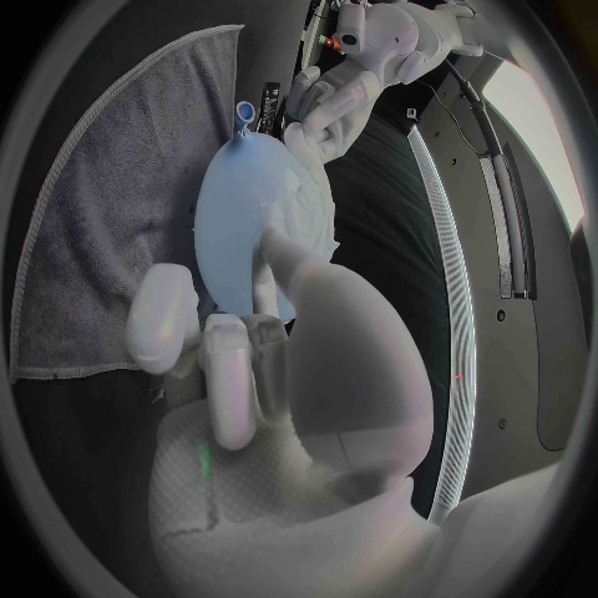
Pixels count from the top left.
<question>From where this photo was taken, how far away is the spot at pixel (176,228)? No need to be exact. Spell it out.</question>
<answer>One hundred forty-one millimetres.</answer>
<question>Where along the depth axis is the spot at pixel (400,141), counting from the camera? No need to be exact. Spell it out.</question>
<answer>One thousand five hundred thirty millimetres.</answer>
<question>Please tell me whether the spot at pixel (396,293) or the spot at pixel (412,206) is farther from the camera.</question>
<answer>The spot at pixel (412,206).</answer>
<question>So how far away from us is the spot at pixel (429,217) in this picture? No need to be exact. Spell it out.</question>
<answer>One thousand two hundred twenty-nine millimetres.</answer>
